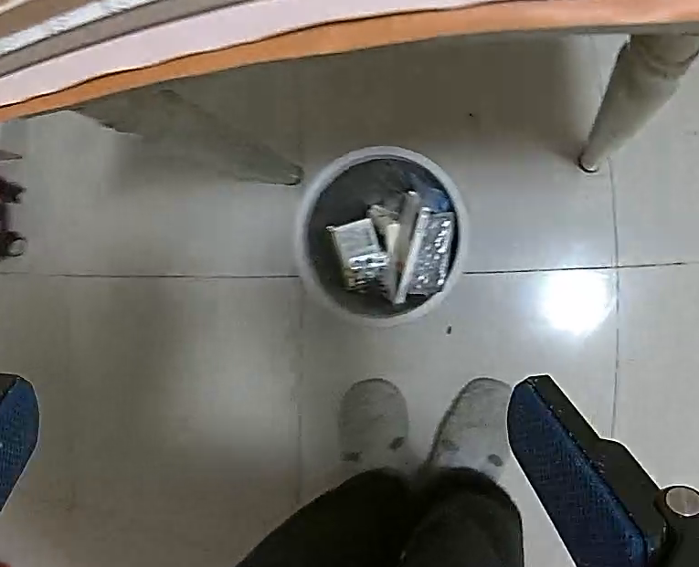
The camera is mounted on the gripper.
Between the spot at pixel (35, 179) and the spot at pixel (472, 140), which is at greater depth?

spot at pixel (35, 179)

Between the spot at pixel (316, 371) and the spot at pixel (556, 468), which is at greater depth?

spot at pixel (316, 371)

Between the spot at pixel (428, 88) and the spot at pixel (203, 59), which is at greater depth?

spot at pixel (428, 88)

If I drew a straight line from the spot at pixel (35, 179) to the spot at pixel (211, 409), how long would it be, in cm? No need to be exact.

75

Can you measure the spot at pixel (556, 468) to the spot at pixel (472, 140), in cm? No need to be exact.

94

